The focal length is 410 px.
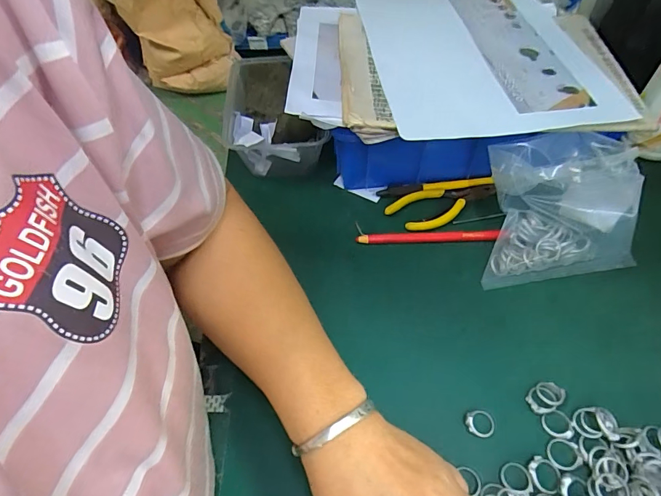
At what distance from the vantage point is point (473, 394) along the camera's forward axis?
12.60 inches

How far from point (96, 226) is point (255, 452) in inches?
7.94

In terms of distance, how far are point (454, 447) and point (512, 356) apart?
0.094m

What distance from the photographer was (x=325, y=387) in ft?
0.796

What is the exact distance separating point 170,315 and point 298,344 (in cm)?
7.9

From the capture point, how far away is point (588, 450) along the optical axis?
29.3 centimetres

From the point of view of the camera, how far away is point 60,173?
0.165 m

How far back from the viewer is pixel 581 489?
0.279 metres

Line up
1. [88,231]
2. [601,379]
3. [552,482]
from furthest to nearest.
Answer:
[601,379]
[552,482]
[88,231]

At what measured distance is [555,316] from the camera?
0.359m

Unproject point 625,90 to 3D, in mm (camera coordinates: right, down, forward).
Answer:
(270, -144, 375)

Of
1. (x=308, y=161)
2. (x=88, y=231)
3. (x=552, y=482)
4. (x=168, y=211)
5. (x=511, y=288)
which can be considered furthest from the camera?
(x=308, y=161)

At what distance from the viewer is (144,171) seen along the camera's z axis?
212mm

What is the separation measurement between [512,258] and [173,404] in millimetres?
309

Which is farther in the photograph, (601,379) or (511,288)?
(511,288)

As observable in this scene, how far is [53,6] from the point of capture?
0.159 m

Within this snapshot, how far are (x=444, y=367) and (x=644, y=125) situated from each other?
0.881 ft

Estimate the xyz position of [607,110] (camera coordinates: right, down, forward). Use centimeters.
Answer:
(24.0, -12.0, 35.7)

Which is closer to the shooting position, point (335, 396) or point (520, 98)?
point (335, 396)

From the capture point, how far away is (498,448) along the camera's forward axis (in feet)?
0.973

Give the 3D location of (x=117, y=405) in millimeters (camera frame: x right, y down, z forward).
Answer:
(-91, 67, 175)

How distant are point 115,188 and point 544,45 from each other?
436mm

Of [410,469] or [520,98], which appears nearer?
[410,469]
